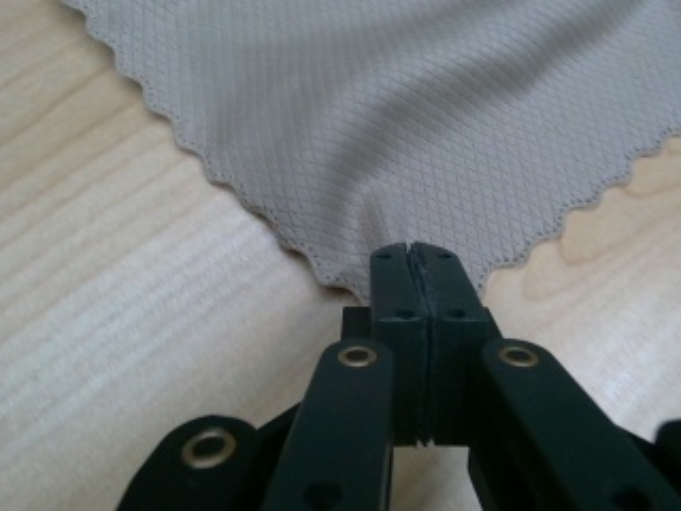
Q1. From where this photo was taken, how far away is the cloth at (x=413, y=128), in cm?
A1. I'd estimate 12.9 centimetres.

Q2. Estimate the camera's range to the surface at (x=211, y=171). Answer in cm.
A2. The camera is 12.6 centimetres from the surface at (x=211, y=171).

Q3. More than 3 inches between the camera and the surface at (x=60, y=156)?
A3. yes

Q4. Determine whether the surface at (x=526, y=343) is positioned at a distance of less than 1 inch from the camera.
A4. no

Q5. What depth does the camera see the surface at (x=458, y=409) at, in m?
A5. It's 0.076 metres away.

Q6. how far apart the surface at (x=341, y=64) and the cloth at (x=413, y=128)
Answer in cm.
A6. Close to 2.9 centimetres.

